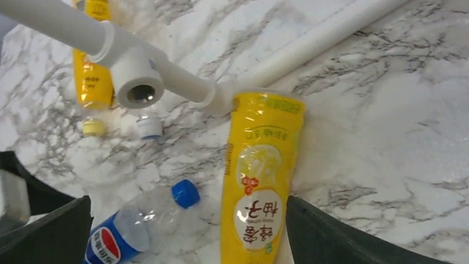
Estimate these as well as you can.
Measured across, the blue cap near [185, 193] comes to 0.03 m.
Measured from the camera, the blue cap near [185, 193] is 0.37 m away.
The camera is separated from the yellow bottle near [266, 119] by 0.27 m.
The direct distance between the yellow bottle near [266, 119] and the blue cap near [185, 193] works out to 0.14 m.
